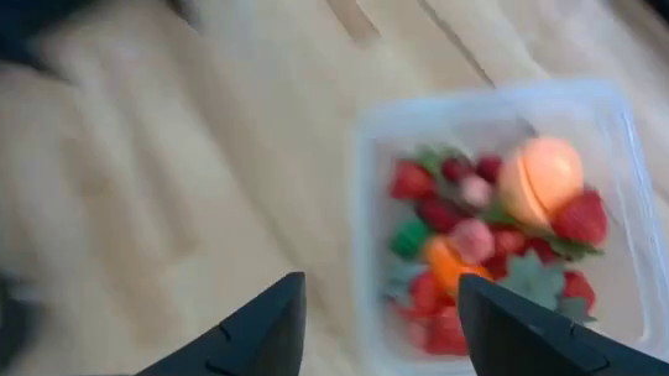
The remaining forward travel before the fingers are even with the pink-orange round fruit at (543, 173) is 160 mm.
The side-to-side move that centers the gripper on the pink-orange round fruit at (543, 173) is 112 mm right.
